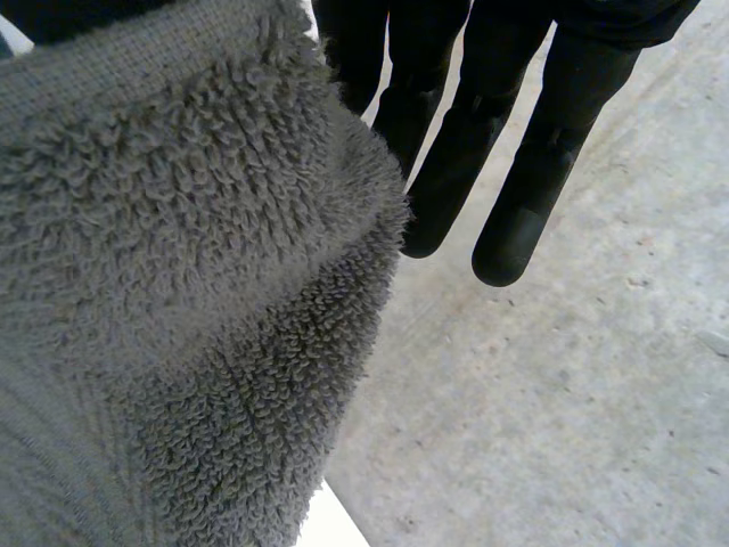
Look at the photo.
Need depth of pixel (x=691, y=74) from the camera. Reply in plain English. Roughly 25.4 in from the viewpoint.
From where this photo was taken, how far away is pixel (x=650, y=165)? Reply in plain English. Pixel (x=650, y=165) sits about 25.6 in away.
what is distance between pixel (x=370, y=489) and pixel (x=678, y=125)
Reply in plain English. Somewhere around 28.5 in.
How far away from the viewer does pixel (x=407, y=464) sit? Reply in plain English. 27.9 in.
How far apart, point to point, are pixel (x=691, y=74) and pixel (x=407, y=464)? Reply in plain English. It's about 28.4 in.
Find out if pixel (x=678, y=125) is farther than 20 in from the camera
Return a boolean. True
